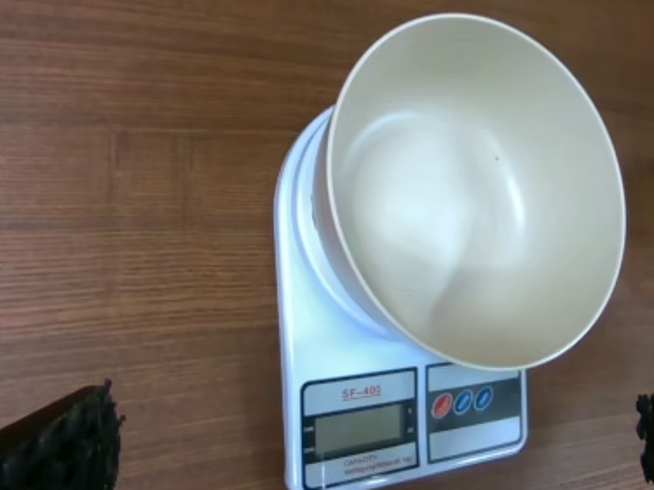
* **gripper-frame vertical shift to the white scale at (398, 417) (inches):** down by 6
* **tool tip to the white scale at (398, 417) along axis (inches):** 6
